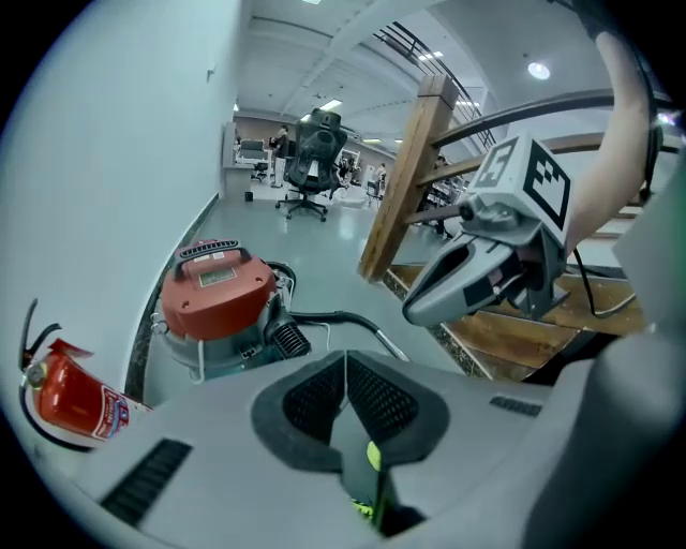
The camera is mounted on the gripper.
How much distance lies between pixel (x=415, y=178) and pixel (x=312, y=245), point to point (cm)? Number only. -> 92.3
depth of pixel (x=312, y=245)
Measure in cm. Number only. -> 135.1
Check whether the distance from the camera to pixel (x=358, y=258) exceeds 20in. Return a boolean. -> true
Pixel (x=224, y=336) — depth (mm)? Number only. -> 212
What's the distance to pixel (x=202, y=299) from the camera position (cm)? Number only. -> 18.6
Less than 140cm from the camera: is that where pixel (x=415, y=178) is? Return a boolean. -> true
